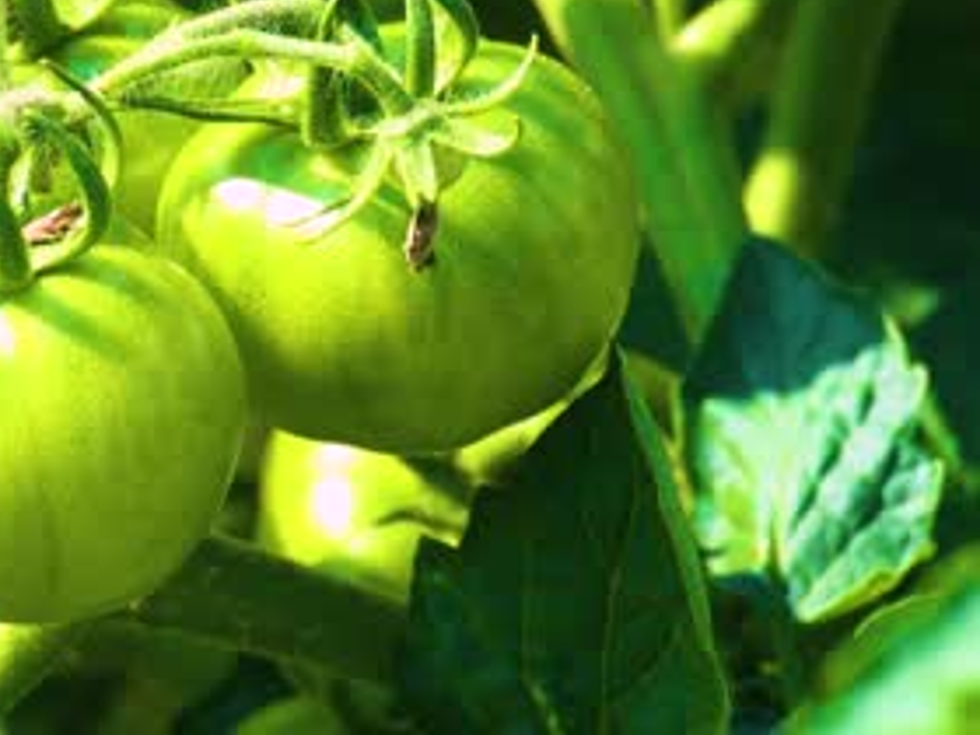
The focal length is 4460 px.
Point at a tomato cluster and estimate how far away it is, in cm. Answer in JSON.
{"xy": [239, 292], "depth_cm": 53.7}
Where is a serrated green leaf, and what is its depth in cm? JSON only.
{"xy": [806, 439], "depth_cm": 61.6}
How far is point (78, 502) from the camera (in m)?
0.52
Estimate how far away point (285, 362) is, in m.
0.54
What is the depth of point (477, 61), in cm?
54.8
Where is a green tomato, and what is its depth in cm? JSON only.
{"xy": [400, 316], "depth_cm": 53.3}
